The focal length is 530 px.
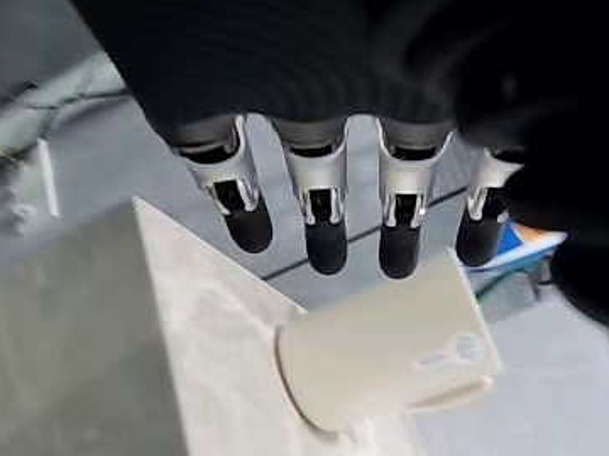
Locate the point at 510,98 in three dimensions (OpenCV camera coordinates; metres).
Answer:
(0.025, -0.016, 0.066)

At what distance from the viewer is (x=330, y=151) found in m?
0.136

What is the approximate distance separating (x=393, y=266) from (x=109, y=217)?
17.1 cm

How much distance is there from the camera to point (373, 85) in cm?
7.9

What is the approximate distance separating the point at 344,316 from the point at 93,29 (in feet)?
0.843

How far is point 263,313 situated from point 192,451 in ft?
0.397

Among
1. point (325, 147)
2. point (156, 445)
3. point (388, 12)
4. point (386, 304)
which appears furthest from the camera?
point (386, 304)

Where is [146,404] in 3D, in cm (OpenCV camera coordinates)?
(-7.2, 8.1, 24.4)

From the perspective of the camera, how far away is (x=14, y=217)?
3.190 ft

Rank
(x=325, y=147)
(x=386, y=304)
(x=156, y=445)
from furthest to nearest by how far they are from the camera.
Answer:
(x=386, y=304) → (x=156, y=445) → (x=325, y=147)

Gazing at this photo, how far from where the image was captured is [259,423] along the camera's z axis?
0.279 meters

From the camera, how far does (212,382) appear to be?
262 millimetres

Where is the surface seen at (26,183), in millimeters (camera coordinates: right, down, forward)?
(-458, -66, 984)

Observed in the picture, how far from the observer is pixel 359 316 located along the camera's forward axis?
31.5 cm

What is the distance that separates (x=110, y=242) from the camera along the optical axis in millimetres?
280

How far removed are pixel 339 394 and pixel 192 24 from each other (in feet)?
0.894

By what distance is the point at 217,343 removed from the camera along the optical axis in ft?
0.925

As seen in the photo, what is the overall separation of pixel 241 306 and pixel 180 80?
24.7 cm

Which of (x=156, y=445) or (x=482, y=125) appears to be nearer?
(x=482, y=125)

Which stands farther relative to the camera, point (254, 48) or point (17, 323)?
point (17, 323)

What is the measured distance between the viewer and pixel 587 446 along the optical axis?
54.0 cm

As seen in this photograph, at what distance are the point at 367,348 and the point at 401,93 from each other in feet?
0.812

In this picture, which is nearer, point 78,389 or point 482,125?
point 482,125
